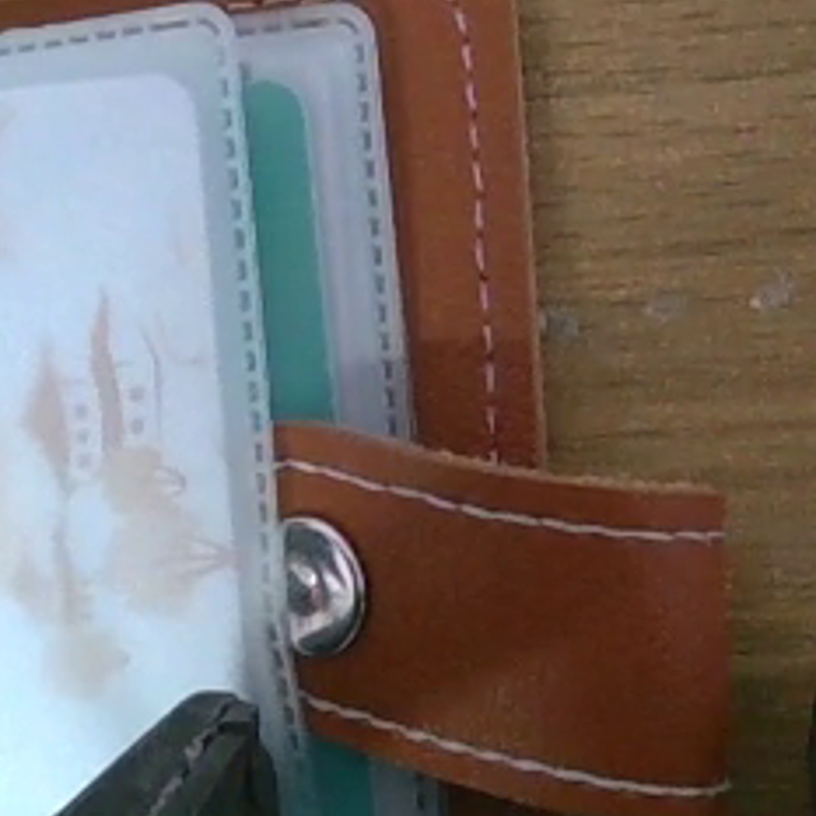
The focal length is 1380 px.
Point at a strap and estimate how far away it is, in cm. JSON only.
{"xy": [541, 660], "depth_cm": 8.8}
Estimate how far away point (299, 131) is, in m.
0.10
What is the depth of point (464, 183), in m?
0.10
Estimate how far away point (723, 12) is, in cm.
10.0
